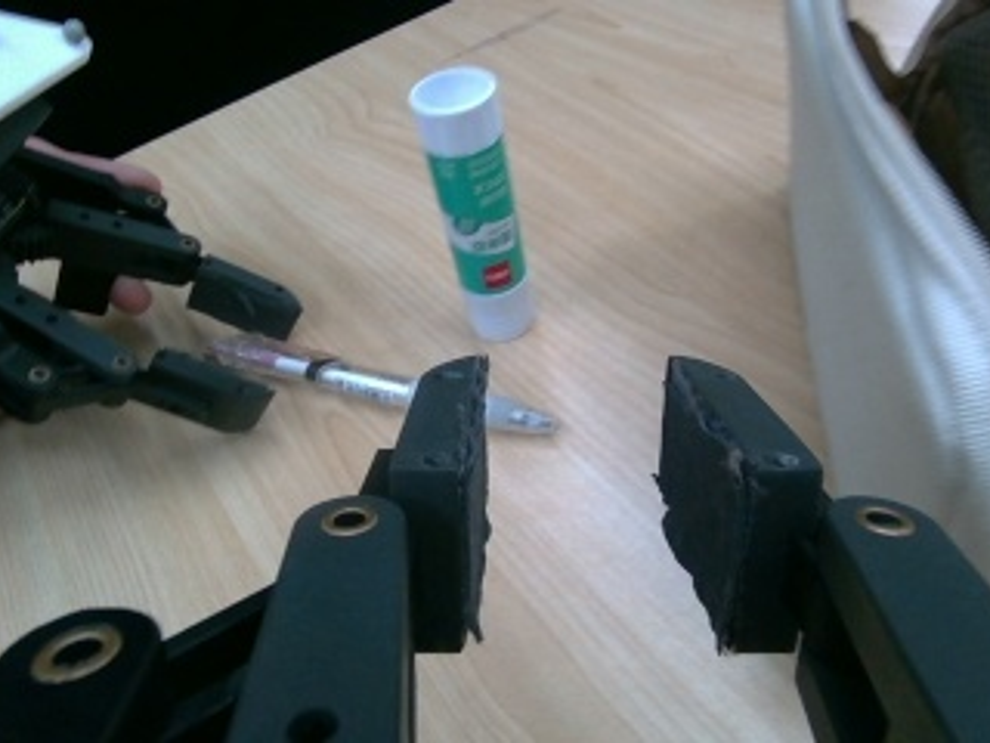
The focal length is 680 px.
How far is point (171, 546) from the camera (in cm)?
21.9
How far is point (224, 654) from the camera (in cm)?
6.4
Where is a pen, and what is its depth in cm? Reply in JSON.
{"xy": [378, 382], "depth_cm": 24.2}
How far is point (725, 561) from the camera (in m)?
0.08
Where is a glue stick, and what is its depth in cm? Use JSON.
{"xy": [477, 199], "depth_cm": 20.7}
